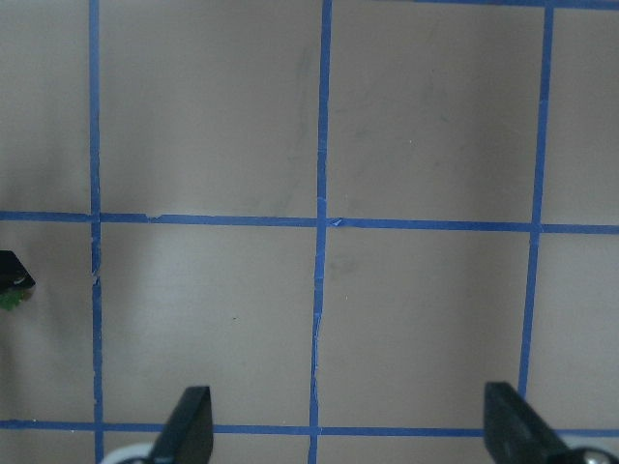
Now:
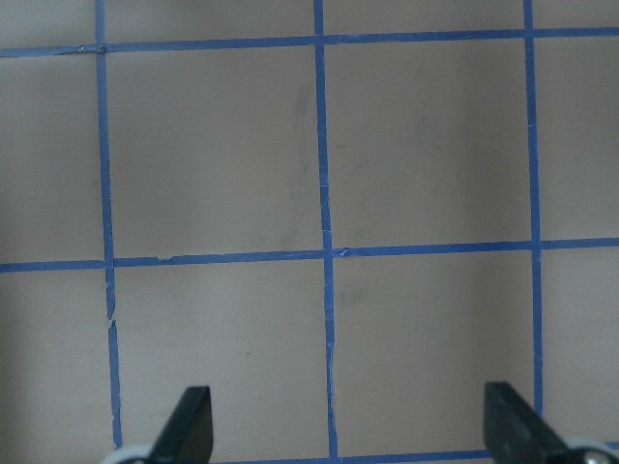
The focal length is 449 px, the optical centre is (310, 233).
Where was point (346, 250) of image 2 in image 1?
[341, 220]
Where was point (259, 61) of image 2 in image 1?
[262, 14]
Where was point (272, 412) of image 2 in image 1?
[254, 378]
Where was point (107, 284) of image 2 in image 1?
[93, 239]
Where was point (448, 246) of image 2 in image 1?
[445, 223]
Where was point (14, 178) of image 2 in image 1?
[0, 122]
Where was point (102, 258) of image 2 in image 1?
[88, 212]
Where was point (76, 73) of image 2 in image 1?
[68, 14]
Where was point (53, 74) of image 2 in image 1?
[43, 14]
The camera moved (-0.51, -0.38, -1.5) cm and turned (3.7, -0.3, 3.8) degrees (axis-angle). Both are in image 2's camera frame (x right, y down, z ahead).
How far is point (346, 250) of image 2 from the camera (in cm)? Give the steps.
Same point in image 1: (341, 220)
Lens distortion: small
Corrected for the turn = (341, 220) rotated by (-3.7, 0.3, -3.8) degrees = (343, 247)
Shift in x = 343 − 346 = -3 px, too small to triangulate
Estimated depth ≈ 50.3 cm
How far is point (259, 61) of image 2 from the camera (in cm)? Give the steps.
Same point in image 1: (262, 14)
Lens distortion: small
Corrected for the turn = (262, 14) rotated by (-3.7, 0.3, -3.8) degrees = (253, 52)
Shift in y = 52 − 61 = -9 px, too small to triangulate
Estimated depth ≈ 49.5 cm
